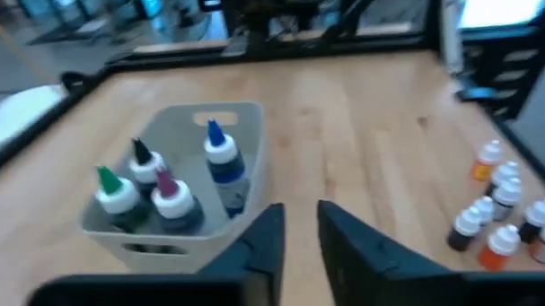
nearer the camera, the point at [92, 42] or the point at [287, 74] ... the point at [287, 74]
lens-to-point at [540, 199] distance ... 11.8 inches
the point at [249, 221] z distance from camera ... 10.4 inches
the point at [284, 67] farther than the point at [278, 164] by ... 9.1 inches
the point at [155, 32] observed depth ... 143.5 inches
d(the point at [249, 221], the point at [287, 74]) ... 15.8 inches
